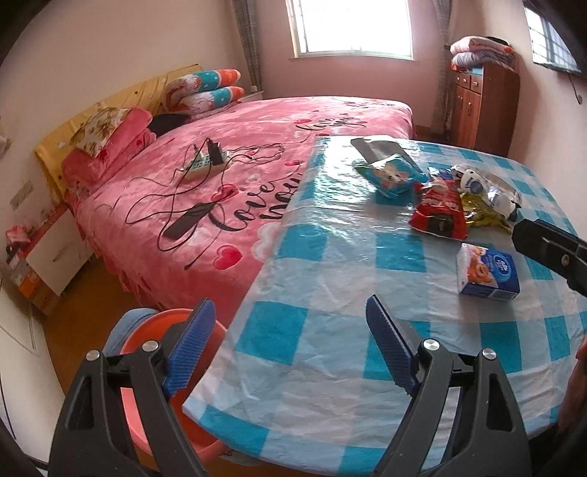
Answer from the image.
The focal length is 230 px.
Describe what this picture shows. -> A bedroom with a bed on the left and a table on the right holding several packets and a small box, with black gripper parts in the foreground.
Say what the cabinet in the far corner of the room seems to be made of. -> Brown wood
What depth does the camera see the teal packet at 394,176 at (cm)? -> 28.2 centimetres
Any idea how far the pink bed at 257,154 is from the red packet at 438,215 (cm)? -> 63.5 centimetres
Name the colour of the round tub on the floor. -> Orange-red
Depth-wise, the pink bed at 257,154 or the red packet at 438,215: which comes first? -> The red packet
